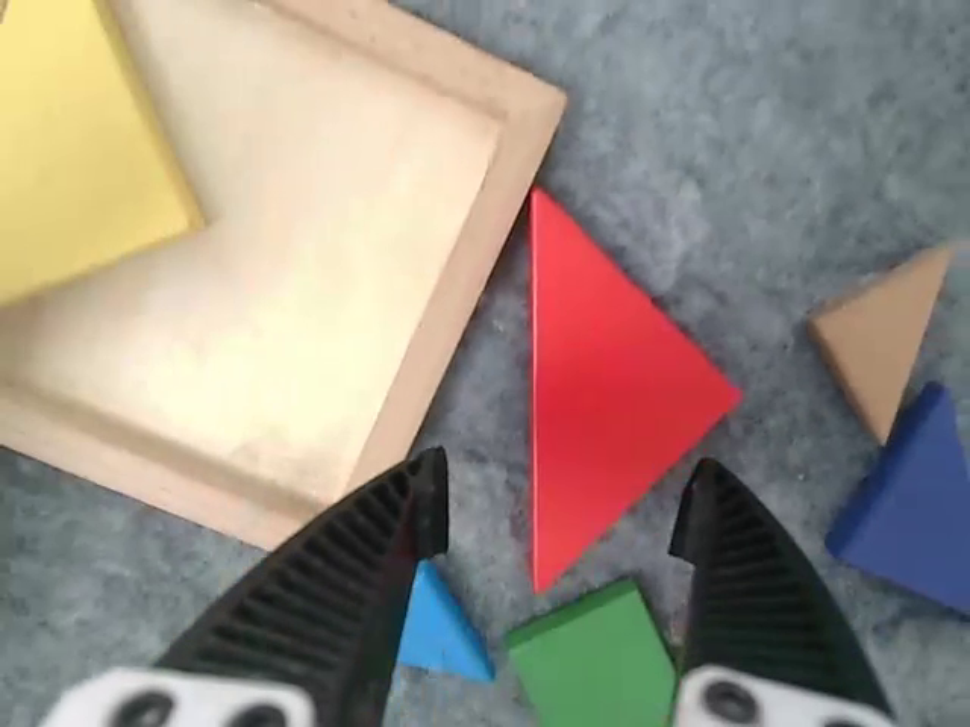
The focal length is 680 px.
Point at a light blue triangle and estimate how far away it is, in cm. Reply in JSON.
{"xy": [440, 624], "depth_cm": 16.6}
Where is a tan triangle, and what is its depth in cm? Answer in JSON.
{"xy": [887, 341], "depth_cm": 15.7}
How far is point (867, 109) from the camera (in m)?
0.16
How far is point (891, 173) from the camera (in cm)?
15.9
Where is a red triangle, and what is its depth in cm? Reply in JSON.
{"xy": [607, 379], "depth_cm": 15.8}
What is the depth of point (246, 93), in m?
0.15
